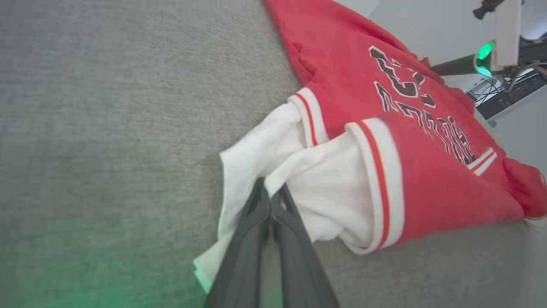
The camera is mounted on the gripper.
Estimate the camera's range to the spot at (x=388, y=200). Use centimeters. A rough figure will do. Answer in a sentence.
From where the picture was taken, the spot at (x=388, y=200) is about 9 centimeters away.
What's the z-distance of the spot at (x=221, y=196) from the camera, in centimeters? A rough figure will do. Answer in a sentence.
The estimated depth of the spot at (x=221, y=196) from the camera is 9 centimeters.
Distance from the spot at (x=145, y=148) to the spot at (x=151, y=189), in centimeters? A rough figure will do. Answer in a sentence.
Measured point to point, the spot at (x=151, y=189) and the spot at (x=145, y=148) are 2 centimeters apart.
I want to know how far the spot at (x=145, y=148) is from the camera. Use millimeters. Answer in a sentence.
The distance from the camera to the spot at (x=145, y=148) is 83 millimeters.
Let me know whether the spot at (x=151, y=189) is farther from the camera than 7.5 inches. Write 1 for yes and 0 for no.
0
